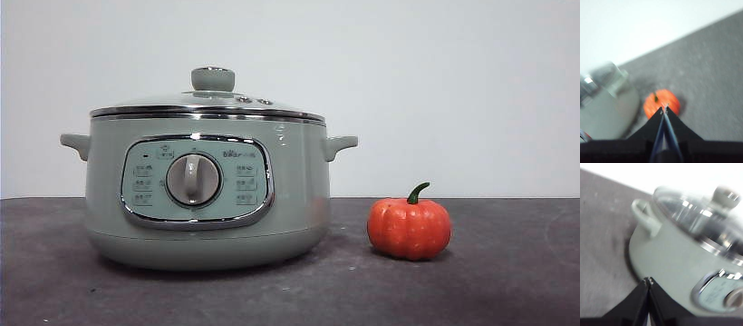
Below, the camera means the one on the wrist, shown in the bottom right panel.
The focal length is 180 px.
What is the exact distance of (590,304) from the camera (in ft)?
0.815

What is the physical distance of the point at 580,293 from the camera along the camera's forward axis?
25.4 cm

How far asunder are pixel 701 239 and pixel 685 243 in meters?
0.022

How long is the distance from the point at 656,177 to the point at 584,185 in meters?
0.334

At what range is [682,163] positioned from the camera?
78.9 cm

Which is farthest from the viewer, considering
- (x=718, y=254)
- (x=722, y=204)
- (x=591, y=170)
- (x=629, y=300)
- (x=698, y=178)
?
(x=698, y=178)

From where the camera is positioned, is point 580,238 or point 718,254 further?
point 580,238

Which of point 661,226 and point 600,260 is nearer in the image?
point 661,226

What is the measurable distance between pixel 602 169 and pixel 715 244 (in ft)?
2.091

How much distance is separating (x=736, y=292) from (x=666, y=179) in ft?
2.178

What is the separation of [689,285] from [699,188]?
0.715 meters

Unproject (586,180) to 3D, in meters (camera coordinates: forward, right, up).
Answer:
(0.612, -0.261, 0.223)

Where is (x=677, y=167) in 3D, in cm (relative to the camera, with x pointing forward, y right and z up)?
(79.3, 7.0, 33.7)

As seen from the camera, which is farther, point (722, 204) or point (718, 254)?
point (722, 204)

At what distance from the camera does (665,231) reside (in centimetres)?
26.2

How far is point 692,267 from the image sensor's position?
25.3cm

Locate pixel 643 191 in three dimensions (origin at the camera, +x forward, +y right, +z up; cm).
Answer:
(79.6, -8.2, 23.6)

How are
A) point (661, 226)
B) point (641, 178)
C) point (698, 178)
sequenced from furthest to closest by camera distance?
point (698, 178), point (641, 178), point (661, 226)

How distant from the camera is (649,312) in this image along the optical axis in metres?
0.119

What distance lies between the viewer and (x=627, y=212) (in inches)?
21.64

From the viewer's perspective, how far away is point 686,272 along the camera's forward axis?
259 mm

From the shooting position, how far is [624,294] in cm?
28.9

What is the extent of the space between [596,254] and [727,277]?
9.10 inches
